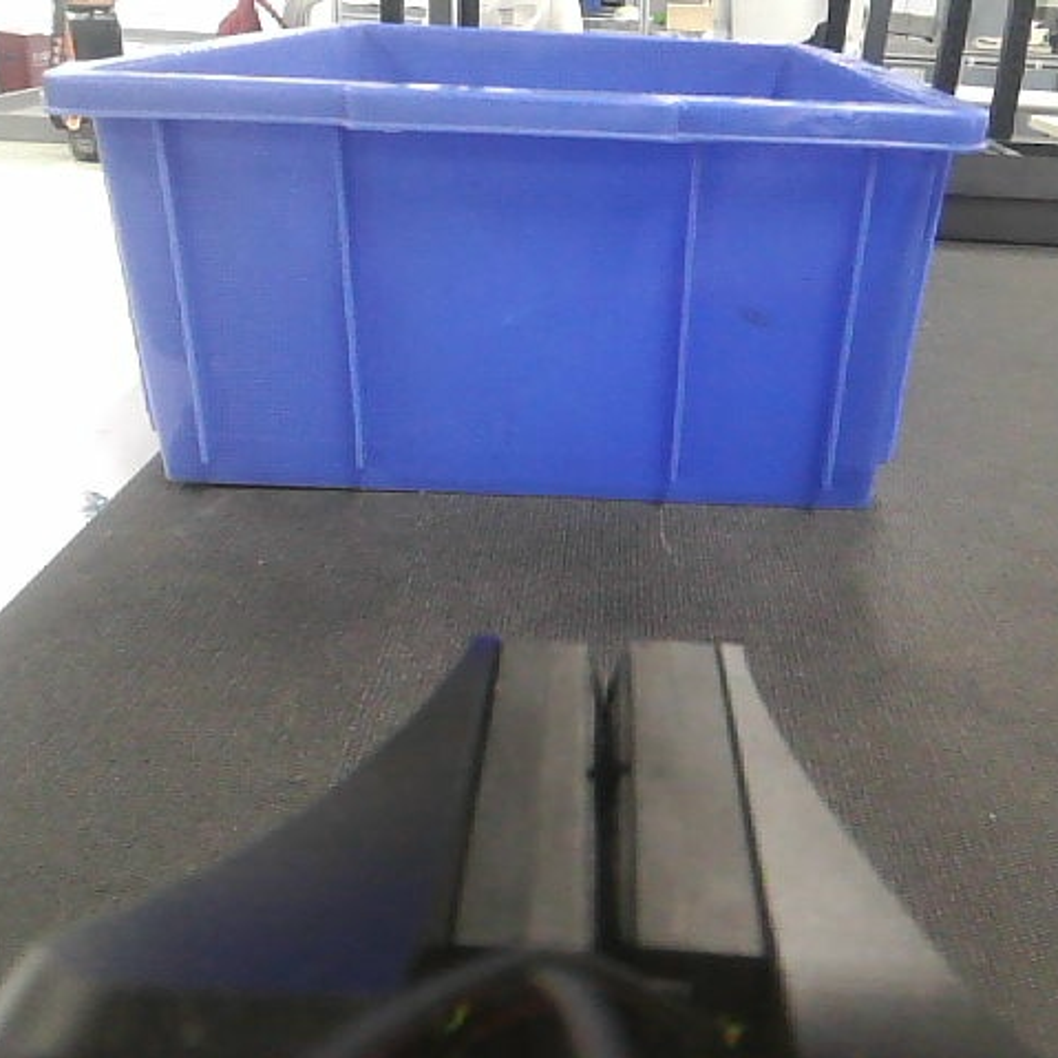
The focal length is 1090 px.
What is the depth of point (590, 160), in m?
0.41
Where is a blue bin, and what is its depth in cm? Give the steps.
Location: (522, 290)
Edge pixels: (118, 247), (926, 278)
Size in the image = √((926 − 118)² + (278 − 247)²) = 809 px
Actual size ≈ 31.8 cm
Distance from the camera = focal length × actual size ÷ size in the image = 1090 × 31.8 ÷ 809 = 42.8 cm
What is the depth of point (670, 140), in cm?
40.6
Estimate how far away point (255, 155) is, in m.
0.41
